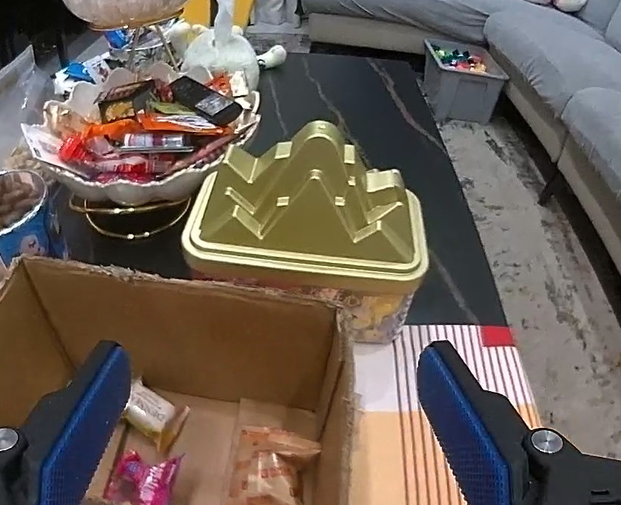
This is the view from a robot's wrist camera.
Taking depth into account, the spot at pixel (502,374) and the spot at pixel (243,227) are eleven inches apart.
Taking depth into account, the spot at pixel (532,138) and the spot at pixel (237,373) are sixty-four inches apart.
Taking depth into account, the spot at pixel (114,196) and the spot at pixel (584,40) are sixty-six inches apart.
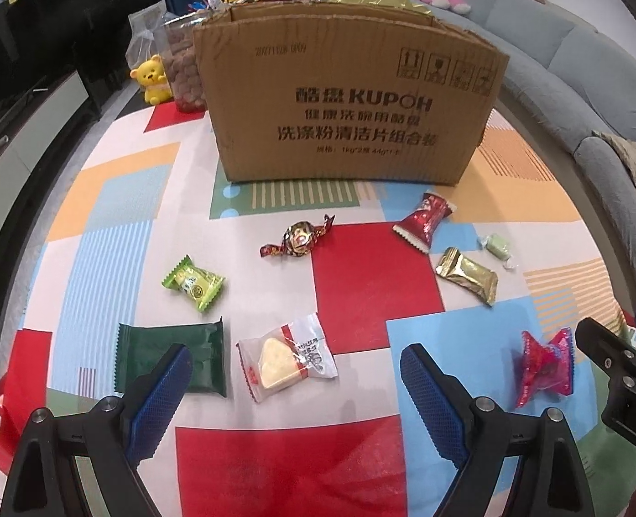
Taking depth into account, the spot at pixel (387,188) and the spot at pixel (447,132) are three inches apart.
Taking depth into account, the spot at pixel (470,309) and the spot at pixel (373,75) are seven inches apart.
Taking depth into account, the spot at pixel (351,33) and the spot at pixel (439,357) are nine inches apart.
